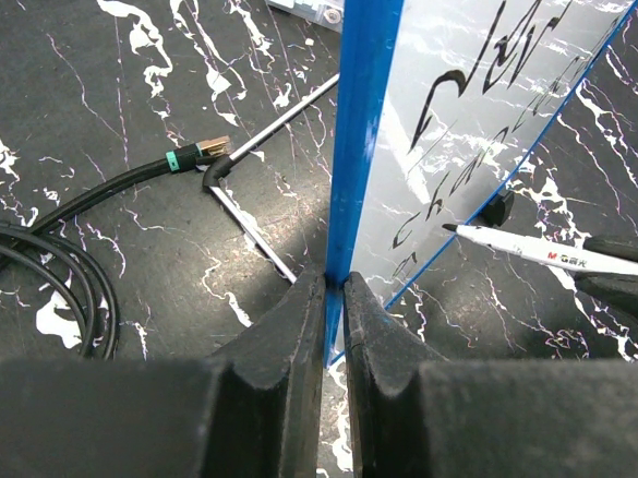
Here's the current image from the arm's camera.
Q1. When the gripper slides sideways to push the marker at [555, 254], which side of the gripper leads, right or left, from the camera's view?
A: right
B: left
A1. A

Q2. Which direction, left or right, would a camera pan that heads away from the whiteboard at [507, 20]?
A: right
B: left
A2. B

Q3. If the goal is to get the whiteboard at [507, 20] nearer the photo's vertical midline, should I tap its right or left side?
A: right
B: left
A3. A

